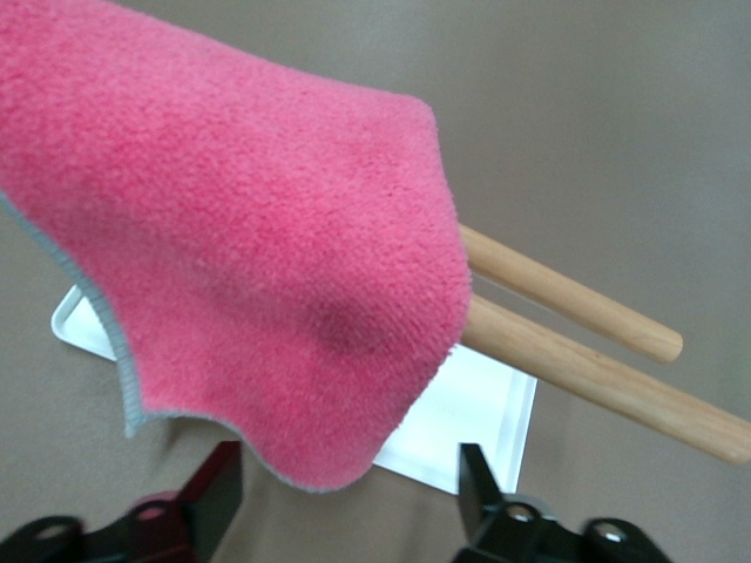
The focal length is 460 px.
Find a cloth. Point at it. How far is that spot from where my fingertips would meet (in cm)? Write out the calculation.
Where the fingertips would meet: pixel (350, 458), depth ~ 16.4 cm
Cloth: pixel (259, 235), depth ~ 10.3 cm
Ahead = object depth - fingertip depth = 10.3 - 16.4 = -6.1 cm
Right of the fingertips ~ -1.7 cm
Down from the fingertips ~ -7.4 cm
Straight-line distance = sqrt(ahead**2 + right**2 + down**2) = sqrt((-6.1)**2 + (-1.7)**2 + (-7.4)**2) = 9.7 cm
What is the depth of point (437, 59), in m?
0.344
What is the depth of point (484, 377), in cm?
25.7
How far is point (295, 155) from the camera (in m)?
0.107
